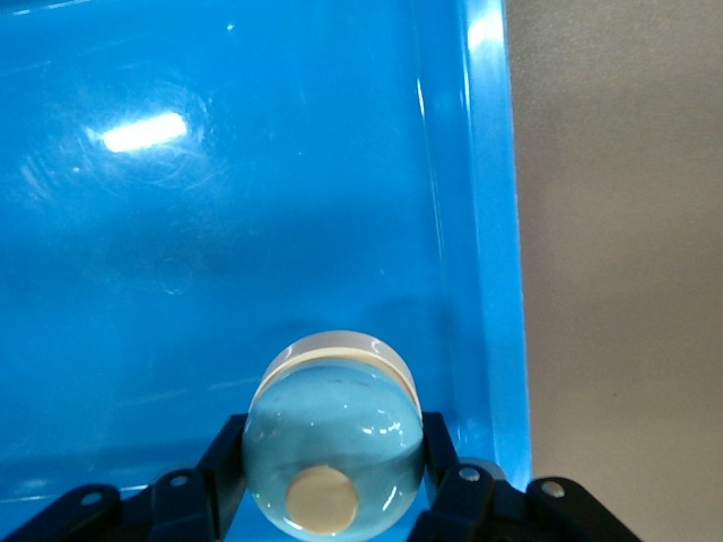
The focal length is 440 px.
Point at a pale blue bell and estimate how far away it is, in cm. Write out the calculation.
Pixel: (330, 430)
Edge pixels: (242, 436), (423, 436)
Apparent size = 423 − 242 = 181 px
Actual size ≈ 5.4 cm
Depth = focal length × actual size / apparent size = 440 × 5.4 / 181 = 13.1 cm
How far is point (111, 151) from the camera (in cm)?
17.2
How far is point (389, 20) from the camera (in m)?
0.15
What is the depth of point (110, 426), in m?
0.21
